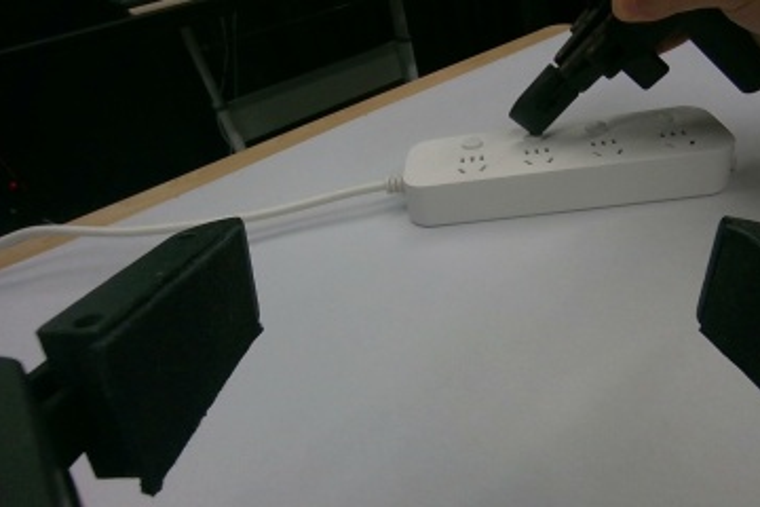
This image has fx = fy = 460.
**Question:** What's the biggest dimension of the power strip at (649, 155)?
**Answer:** around 19.7 cm

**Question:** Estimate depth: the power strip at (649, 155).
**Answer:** The camera is 27.3 cm from the power strip at (649, 155).

